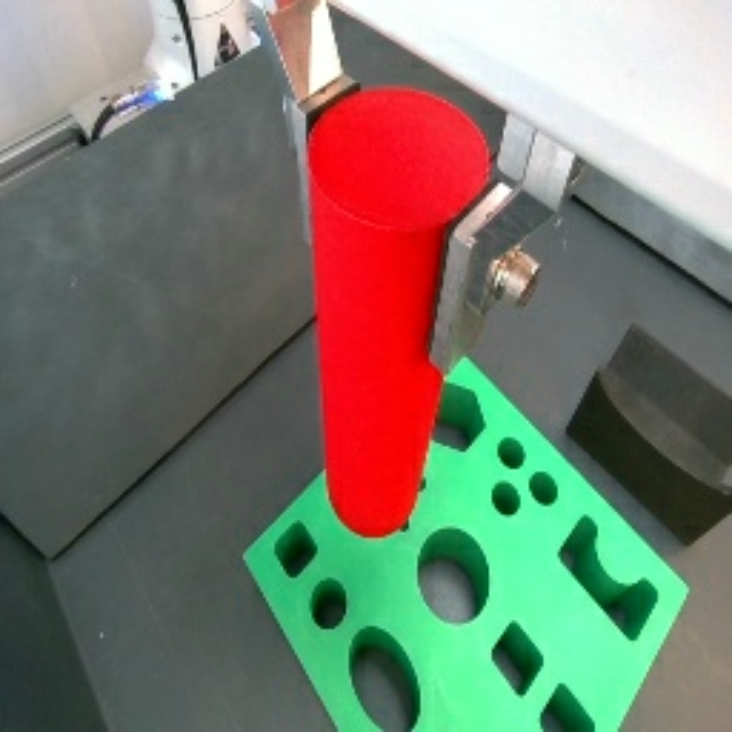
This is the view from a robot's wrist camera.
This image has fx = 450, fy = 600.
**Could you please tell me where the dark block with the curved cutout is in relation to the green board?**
The dark block is next to the green board, on its right side.

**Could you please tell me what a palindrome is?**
A palindrome is a word or phrase that reads the same forwards and backwards, such as "level".

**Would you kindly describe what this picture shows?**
A robot gripper holds a red cylinder upright above a green board with holes of various shapes, with a dark curved block nearby on a grey surface.

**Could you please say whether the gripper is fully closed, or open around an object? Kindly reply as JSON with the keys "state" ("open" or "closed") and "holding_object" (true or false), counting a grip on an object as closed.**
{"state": "closed", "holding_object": true}

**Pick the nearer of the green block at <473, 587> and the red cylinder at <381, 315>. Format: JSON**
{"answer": "red cylinder"}

